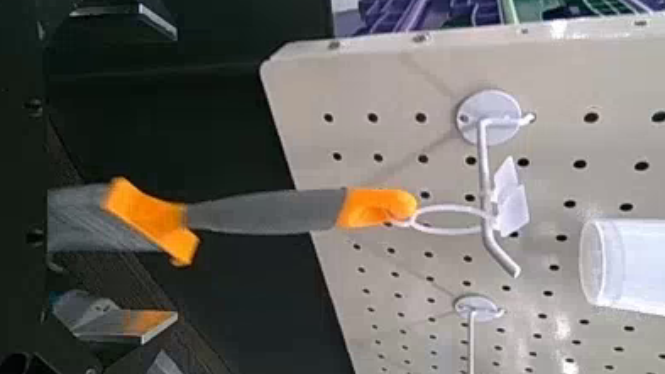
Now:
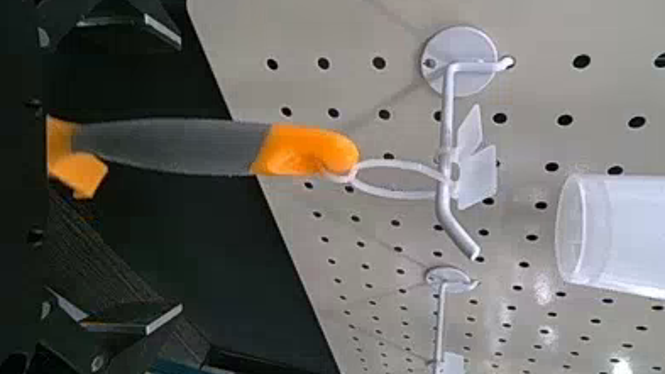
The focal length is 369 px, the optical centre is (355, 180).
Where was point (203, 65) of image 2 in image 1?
[264, 116]
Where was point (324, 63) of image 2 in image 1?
[373, 117]
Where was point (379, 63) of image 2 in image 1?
[421, 118]
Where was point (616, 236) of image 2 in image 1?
[626, 257]
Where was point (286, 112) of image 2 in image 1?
[337, 157]
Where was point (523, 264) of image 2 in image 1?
[547, 293]
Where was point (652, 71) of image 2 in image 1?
[650, 126]
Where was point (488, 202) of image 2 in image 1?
[514, 235]
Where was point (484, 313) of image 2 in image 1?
[511, 342]
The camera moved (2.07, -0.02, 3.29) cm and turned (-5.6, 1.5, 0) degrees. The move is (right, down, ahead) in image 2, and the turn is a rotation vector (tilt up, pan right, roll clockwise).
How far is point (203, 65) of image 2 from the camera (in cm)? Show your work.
Same point in image 1: (264, 116)
Lens distortion: small
Without the rotation = (264, 116) rotated by (5.6, -1.5, 0) degrees = (252, 77)
Disparity in x = 252 - 203 = 49 px
Pixels from centre = 252 - 355 = -103 px
Depth = (focal length * move right - pixels from centre * move ahead) / disparity = (369 * 2.07 - (-103) * 3.29) / 49 = (763.83 - (-338.87)) / 49 = 1102.7 / 49 = 22.5 cm
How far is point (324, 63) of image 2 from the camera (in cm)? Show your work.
Same point in image 1: (373, 117)
Lens distortion: small
Without the rotation = (373, 117) rotated by (5.6, -1.5, 0) degrees = (364, 79)
Disparity in x = 364 - 324 = 40 px
Pixels from centre = 364 - 355 = 9 px
Depth = (focal length * move right - pixels from centre * move ahead) / disparity = (369 * 2.07 - 9 * 3.29) / 40 = (763.83 - 29.61) / 40 = 734.22 / 40 = 18.4 cm
